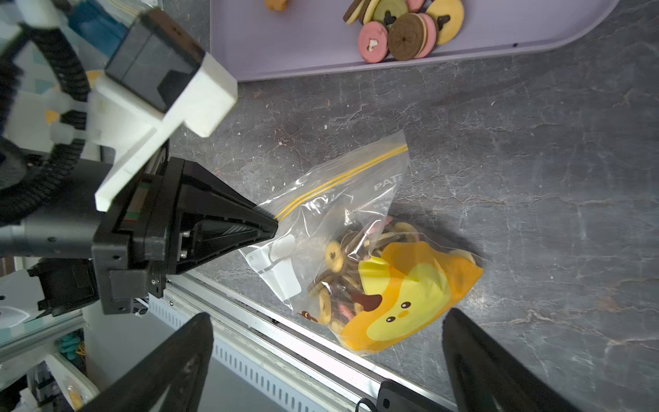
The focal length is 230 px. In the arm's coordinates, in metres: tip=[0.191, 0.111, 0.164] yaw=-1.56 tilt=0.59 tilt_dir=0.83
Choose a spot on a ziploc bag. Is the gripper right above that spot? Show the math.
Ziploc bag: pixel (362, 272)
Going straight down, the gripper lands at: (370, 270)
Gap right in the image ≈ -0.006 m
Gap up in the image ≈ -0.002 m
Image right, in the arm's axes = (cos(yaw), sin(yaw)) = (cos(-1.56), sin(-1.56)) = (0.011, -1.000)
Image up, in the arm's axes = (-sin(yaw), cos(yaw)) = (1.000, 0.011)
Move = gap right × image right + gap up × image up = -0.006 × (0.011, -1.000) + (-0.002) × (1.000, 0.011) = (-0.002, 0.006) m
Goal = tip + move = (0.191, 0.111) + (-0.002, 0.006) = (0.189, 0.117) m
Length of the move = √((-0.002)² + 0.006²) = 0.006 m
Lined up (within 0.02 m)? 0.006 < 0.02, so yes
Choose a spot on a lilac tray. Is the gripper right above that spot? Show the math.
Lilac tray: pixel (266, 43)
Going straight down, the gripper lands at: (370, 270)
Gap right in the image ≈ -0.155 m
Gap up in the image ≈ 0.211 m
Image right, in the arm's axes = (cos(yaw), sin(yaw)) = (cos(-1.56), sin(-1.56)) = (0.011, -1.000)
Image up, in the arm's axes = (-sin(yaw), cos(yaw)) = (1.000, 0.011)
Move = gap right × image right + gap up × image up = -0.155 × (0.011, -1.000) + 0.211 × (1.000, 0.011) = (0.209, 0.157) m
Goal = tip + move = (0.191, 0.111) + (0.209, 0.157) = (0.400, 0.268) m
Length of the move = √(0.209² + 0.157²) = 0.261 m
Lined up (within 0.02 m)? 0.261 ≥ 0.02, so no
